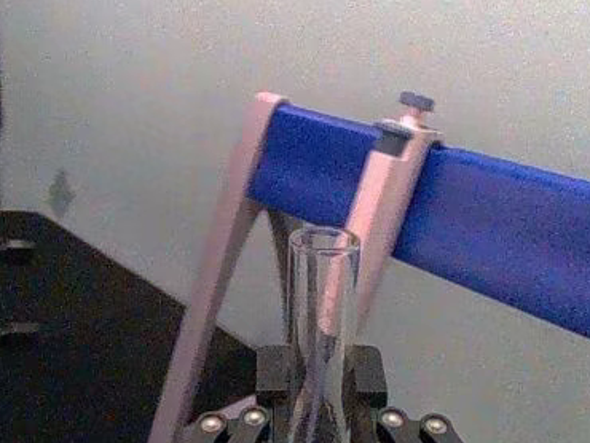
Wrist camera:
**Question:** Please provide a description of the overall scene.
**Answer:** A clear, open-topped cylindrical vessel stands upright between the dark jaws of a gripper at the bottom of the view. Behind it, a blue horizontal piece is supported by a pale angled frame, and a pale elongated device with a dark knob at its top rests against it. The background consists of a plain greyish wall and a dark surface on the left.

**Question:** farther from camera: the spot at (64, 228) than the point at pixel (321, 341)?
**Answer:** yes

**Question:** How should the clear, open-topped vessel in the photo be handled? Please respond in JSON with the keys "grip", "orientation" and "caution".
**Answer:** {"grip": "Hold it by its sides with gentle, even pressure", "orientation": "Keep it upright with the open end facing upward", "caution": "Avoid knocking it against nearby objects, as it may be fragile"}

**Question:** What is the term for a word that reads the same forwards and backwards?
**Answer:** A palindrome.

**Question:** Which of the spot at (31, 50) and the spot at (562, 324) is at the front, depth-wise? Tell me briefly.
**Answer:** The spot at (562, 324), it seems.

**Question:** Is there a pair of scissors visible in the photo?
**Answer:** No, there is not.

